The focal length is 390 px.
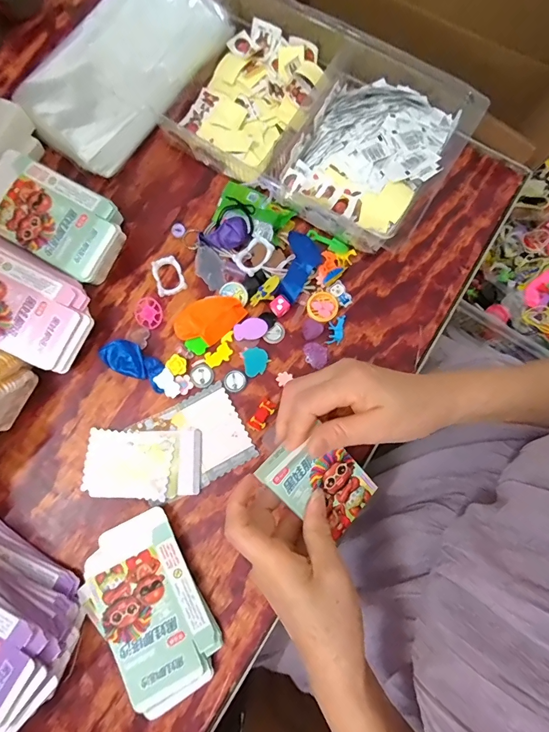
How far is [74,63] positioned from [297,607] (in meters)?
0.592

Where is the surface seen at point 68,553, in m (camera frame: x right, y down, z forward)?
(-0.204, 0.185, 0.383)

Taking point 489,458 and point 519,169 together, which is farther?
point 519,169

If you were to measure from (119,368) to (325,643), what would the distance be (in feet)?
1.020

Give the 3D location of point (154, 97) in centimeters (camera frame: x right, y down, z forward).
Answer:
(-14.0, -31.3, 45.0)

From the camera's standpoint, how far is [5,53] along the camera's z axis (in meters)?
0.488

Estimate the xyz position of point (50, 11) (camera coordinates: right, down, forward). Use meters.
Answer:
(-0.284, -0.450, 0.492)

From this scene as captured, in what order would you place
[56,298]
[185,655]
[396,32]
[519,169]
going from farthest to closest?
[396,32] > [519,169] > [56,298] > [185,655]

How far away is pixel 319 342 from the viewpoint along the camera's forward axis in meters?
0.413

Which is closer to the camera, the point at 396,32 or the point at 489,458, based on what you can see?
the point at 489,458

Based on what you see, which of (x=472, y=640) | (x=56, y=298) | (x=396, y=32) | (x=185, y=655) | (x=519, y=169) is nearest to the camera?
(x=472, y=640)

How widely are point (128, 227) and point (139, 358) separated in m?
0.157

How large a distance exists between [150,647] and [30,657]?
9.5 centimetres

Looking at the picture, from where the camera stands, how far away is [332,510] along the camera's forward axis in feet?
1.071

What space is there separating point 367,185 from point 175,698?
1.688ft

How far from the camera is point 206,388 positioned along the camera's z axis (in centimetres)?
40.7

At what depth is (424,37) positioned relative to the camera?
698 mm

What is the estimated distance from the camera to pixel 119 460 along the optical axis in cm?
39.2

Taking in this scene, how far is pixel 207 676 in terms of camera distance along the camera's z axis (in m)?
0.346

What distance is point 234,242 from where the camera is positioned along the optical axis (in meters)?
0.425

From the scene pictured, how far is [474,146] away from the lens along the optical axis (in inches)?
17.78

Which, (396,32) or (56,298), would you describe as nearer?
(56,298)

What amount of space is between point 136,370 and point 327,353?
0.671 ft
